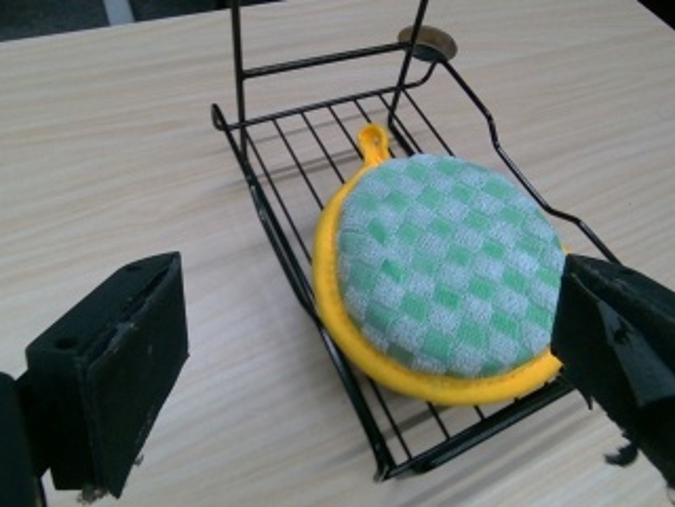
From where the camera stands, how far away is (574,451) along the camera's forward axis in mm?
222

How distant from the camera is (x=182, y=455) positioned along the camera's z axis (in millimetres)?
199

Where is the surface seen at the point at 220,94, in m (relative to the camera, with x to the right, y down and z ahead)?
(-0.082, -0.112, 0.318)

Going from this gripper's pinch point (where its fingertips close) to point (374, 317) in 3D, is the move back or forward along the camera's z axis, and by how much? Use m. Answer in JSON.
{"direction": "forward", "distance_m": 0.063}

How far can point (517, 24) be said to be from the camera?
0.411m

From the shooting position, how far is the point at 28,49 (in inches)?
12.54

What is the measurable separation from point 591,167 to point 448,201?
186 millimetres

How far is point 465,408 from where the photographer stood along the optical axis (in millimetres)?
225

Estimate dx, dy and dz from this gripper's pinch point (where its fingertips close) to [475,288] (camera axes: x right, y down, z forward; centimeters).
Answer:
(4.7, 0.7, 7.1)

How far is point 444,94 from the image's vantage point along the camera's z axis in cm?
34.8

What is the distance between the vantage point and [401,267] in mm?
183

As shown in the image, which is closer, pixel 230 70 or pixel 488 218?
pixel 488 218

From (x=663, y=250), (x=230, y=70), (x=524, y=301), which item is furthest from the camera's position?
(x=230, y=70)

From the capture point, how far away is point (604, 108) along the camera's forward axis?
36.2 centimetres

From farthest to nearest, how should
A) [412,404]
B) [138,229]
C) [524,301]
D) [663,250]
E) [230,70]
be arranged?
[230,70] → [663,250] → [138,229] → [412,404] → [524,301]

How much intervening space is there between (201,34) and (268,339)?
0.254m

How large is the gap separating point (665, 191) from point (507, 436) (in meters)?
0.223

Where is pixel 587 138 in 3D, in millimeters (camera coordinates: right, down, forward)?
(186, -85, 341)

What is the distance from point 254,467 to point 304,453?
2.3 cm

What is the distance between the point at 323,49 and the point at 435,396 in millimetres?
286

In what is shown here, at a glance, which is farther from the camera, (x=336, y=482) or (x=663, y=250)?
(x=663, y=250)

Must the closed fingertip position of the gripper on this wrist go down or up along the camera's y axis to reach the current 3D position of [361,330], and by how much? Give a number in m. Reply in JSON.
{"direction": "down", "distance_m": 0.024}

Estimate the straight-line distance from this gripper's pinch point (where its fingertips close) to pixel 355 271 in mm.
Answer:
71

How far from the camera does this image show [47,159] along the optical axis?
27.1 centimetres

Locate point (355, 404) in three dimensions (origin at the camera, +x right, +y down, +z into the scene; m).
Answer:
(0.008, 0.071, 0.217)

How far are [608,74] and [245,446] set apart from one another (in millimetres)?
403

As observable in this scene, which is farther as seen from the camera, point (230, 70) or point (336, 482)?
point (230, 70)
